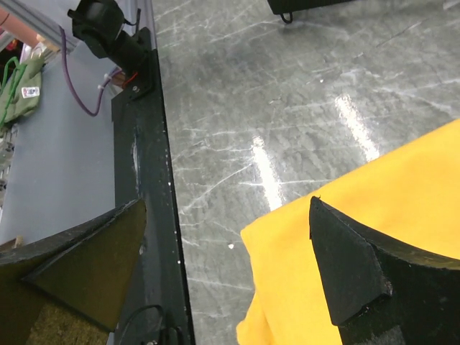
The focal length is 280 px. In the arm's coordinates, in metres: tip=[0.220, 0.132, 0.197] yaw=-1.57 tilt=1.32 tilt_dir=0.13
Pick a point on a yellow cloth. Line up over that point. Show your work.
Yellow cloth: pixel (403, 194)
Going straight down, the gripper lands at: (306, 248)
Offset right in the image ≈ 0.094 m
Offset up in the image ≈ 0.040 m
Image right, in the arm's axes = (cos(yaw), sin(yaw)) = (cos(-1.57), sin(-1.57)) = (0.001, -1.000)
Image up, in the arm's axes = (-sin(yaw), cos(yaw)) = (1.000, 0.001)
Move = offset right × image right + offset up × image up = 0.094 × (0.001, -1.000) + 0.040 × (1.000, 0.001) = (0.040, -0.094) m
Goal = tip + move = (0.220, 0.132) + (0.040, -0.094) = (0.260, 0.038) m
Distance to move = √(0.040² + (-0.094)²) = 0.102 m
Lined up already (within 0.02 m)? 0.102 ≥ 0.02, so no
